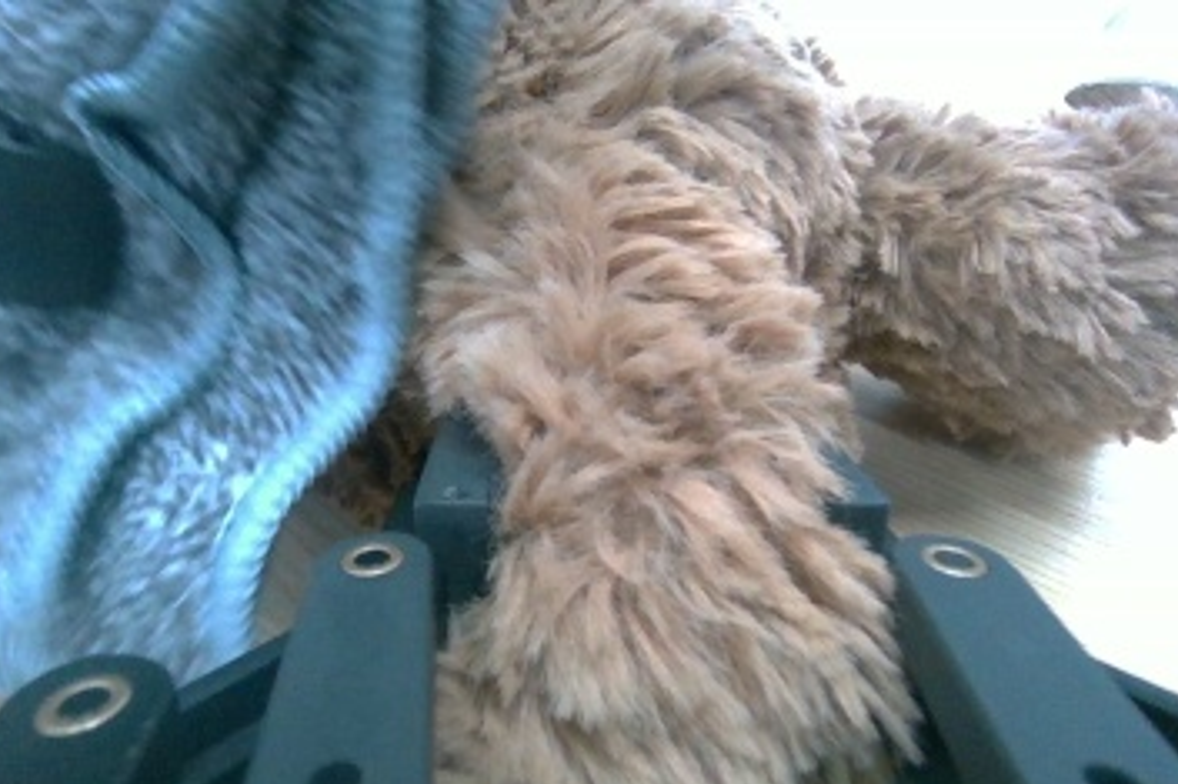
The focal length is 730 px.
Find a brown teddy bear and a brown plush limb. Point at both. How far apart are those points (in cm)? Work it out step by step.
Brown teddy bear: pixel (722, 228), depth: about 8.5 cm
Brown plush limb: pixel (1059, 278), depth: about 11.9 cm
Gap across the image: about 6.4 cm
Depth gap = 11.9 - 8.5 = 3.4 cm
Total distance = sqrt(gap across the image^2 + depth gap^2) = sqrt(6.4^2 + 3.4^2) = 7.2 cm
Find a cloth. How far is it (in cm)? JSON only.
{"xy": [305, 98], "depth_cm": 9.5}
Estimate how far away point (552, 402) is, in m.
0.077
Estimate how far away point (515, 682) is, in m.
0.067
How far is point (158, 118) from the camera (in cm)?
8.9
